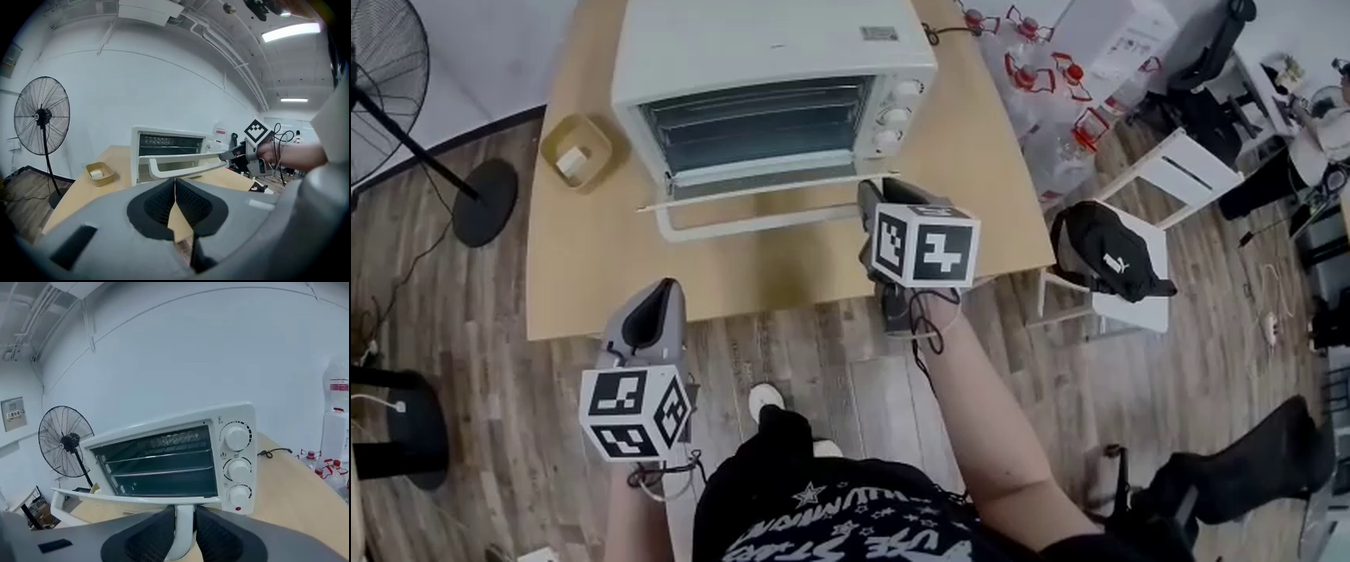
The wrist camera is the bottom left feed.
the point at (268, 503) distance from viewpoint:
22.1 centimeters
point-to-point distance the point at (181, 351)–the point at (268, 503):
119.4 centimeters
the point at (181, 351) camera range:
103.8 centimeters
